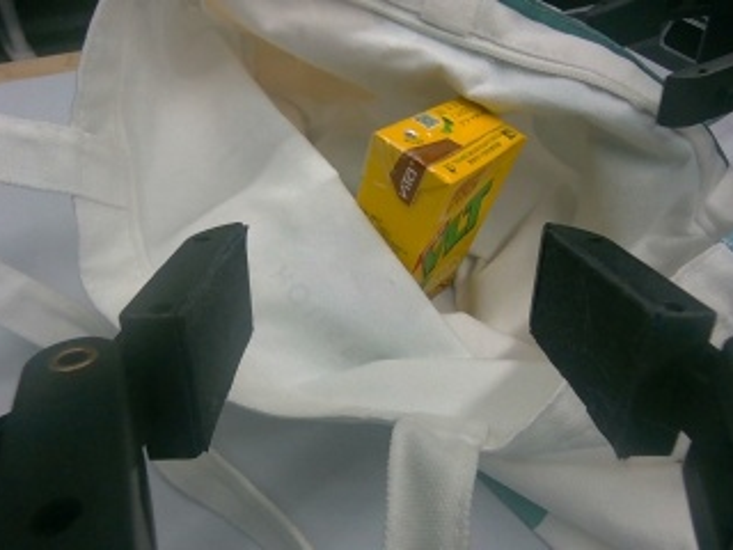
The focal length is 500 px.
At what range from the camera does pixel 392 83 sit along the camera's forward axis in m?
0.244

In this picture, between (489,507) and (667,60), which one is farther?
(667,60)

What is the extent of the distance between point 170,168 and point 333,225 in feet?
0.278

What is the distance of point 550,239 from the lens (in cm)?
10.1

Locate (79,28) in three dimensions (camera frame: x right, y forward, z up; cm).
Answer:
(-92.5, 158.0, 79.3)

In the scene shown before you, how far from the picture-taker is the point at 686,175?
228 millimetres

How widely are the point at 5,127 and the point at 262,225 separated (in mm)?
103

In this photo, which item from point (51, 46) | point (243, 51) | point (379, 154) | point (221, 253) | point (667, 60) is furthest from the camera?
point (51, 46)

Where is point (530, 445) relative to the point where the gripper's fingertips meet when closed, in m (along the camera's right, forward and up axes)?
(0.057, 0.077, -0.068)

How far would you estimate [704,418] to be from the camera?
73 mm

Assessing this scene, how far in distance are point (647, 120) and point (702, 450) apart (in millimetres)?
190

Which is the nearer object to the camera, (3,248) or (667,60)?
(3,248)

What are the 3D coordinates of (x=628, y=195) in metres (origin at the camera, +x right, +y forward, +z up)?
(0.126, 0.240, 0.038)

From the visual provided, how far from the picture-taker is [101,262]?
0.203 m

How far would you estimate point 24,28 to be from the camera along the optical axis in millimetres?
1517

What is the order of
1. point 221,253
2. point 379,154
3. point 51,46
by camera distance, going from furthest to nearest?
1. point 51,46
2. point 379,154
3. point 221,253

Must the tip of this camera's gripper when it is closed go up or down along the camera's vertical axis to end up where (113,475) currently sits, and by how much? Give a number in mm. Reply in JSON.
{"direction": "down", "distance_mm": 26}

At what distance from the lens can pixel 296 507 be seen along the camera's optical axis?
20.3 centimetres

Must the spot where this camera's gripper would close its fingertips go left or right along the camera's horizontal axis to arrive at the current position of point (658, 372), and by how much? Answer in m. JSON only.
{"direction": "right", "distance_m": 0.041}

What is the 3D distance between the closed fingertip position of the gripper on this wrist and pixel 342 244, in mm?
115

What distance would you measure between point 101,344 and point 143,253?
15.6 cm

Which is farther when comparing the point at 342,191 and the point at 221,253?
the point at 342,191

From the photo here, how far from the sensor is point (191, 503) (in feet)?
0.652

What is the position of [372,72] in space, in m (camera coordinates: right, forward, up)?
(0.003, 0.240, 0.098)

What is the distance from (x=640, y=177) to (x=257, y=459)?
21.7 cm

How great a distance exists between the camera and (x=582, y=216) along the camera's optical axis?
265 millimetres

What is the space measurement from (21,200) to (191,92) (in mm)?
132
